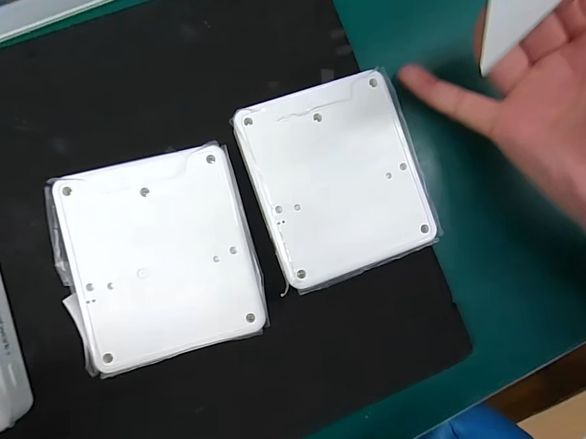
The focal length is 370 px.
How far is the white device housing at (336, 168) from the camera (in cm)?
19.5
